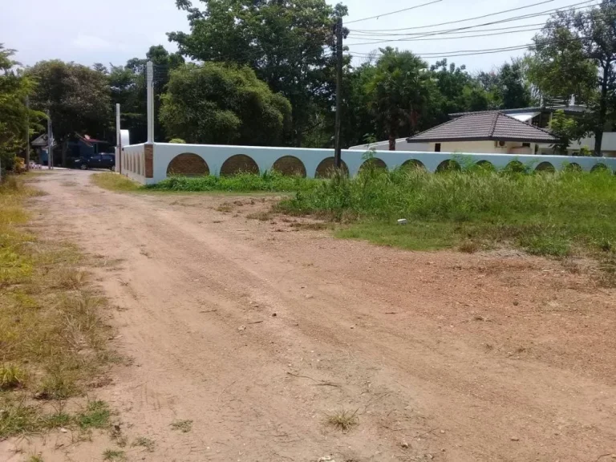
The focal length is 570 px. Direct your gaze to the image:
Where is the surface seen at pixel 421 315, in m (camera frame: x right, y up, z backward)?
(1.29, -0.96, -6.41)

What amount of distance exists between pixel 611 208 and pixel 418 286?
907cm

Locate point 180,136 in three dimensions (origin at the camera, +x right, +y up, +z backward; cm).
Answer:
(-860, 637, -3822)

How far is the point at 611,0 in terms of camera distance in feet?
107

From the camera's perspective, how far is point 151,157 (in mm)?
25688

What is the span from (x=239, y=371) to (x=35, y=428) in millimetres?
1661

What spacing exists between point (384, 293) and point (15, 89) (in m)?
18.8

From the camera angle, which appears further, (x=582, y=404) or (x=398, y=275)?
(x=398, y=275)

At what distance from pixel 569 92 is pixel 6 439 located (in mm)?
40273

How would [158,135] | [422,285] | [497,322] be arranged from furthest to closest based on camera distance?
[158,135]
[422,285]
[497,322]

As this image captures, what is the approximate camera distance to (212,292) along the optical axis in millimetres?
7551

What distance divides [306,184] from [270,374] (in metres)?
18.6

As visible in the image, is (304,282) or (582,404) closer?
(582,404)

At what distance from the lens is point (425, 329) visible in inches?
234

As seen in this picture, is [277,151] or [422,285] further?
[277,151]

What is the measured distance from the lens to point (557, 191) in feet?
54.2

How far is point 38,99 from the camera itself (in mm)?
51406

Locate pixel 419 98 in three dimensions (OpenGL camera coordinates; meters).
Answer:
(7.24, 8.65, -36.81)

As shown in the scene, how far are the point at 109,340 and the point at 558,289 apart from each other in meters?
5.48

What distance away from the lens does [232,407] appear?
4258 millimetres

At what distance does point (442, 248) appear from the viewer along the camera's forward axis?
33.6 ft

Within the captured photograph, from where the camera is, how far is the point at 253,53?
145 feet

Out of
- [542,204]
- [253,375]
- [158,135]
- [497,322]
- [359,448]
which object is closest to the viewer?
[359,448]
